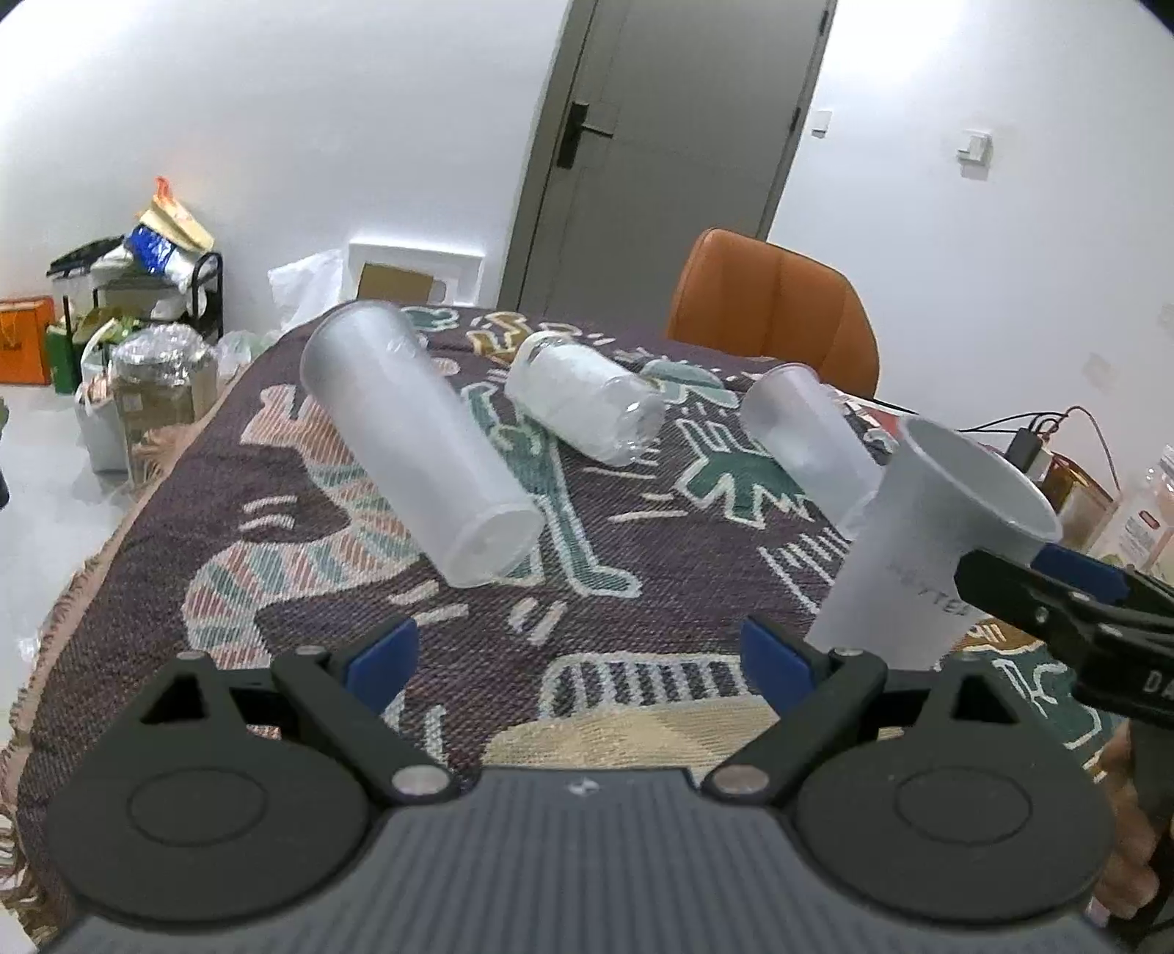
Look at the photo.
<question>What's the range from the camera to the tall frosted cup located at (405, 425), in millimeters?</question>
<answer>266</answer>
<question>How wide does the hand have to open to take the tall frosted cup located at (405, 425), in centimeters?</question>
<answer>6.3</answer>
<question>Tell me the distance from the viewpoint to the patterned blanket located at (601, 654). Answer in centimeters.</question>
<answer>24.8</answer>
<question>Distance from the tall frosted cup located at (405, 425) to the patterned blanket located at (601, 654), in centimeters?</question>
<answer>14.8</answer>
